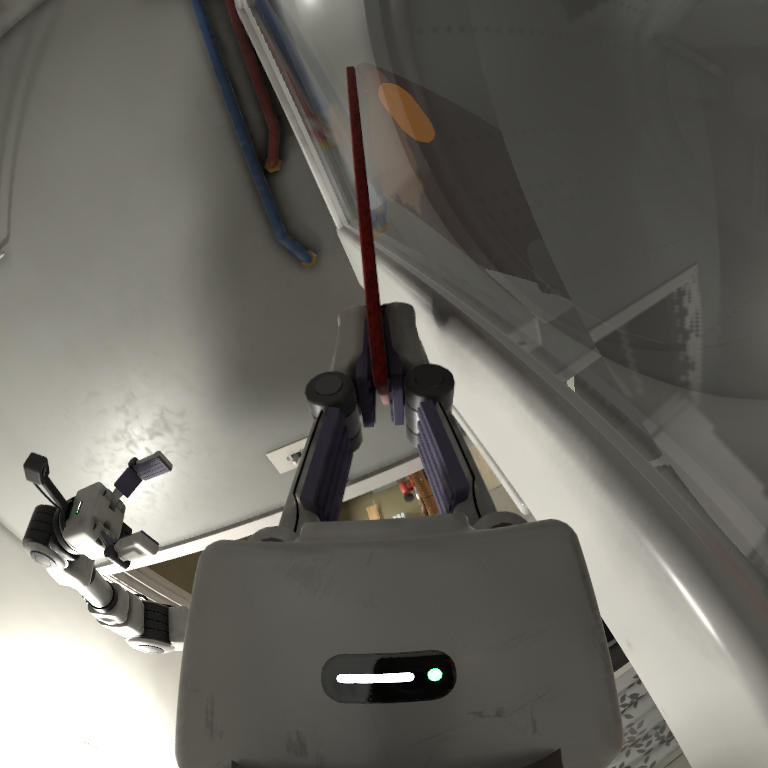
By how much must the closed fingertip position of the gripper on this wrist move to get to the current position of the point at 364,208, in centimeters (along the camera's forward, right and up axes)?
(-3.3, -0.4, 4.2)

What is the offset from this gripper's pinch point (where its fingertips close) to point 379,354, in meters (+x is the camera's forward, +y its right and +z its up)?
(-0.038, 0.001, -0.005)

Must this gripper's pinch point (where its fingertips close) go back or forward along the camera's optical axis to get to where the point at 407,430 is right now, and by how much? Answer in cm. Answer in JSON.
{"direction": "back", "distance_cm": 2.1}

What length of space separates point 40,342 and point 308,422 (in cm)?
57.0

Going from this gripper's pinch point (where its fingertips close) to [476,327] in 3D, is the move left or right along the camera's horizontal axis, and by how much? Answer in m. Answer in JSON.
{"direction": "right", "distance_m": 0.045}

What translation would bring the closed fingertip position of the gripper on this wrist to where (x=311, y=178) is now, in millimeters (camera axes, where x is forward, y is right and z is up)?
(320, -106, 292)

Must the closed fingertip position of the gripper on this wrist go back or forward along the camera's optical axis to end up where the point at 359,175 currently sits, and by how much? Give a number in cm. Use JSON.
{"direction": "back", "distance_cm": 3.1}

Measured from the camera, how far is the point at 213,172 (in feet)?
1.33

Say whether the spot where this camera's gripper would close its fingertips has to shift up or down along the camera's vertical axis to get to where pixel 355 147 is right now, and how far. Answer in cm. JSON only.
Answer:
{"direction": "up", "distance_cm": 7.1}

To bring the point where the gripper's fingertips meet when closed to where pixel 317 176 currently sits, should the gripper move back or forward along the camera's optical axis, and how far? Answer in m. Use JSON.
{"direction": "forward", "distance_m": 0.253}

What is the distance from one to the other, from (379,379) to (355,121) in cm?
9.9

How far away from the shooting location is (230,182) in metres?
0.42

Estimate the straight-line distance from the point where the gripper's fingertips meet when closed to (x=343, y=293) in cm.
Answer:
46.3

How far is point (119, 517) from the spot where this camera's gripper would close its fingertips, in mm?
375

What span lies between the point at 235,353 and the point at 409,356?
53.3 cm

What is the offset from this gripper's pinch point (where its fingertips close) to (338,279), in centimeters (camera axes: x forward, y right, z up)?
(42.1, -7.3, 15.8)

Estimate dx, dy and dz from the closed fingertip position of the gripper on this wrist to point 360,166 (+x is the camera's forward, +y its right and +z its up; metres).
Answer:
(-0.031, -0.006, 0.061)

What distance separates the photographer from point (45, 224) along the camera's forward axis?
0.33 metres

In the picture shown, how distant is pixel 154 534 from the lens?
29.41 inches

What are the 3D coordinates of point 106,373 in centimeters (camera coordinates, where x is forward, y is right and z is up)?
(50.4, -50.7, 1.9)
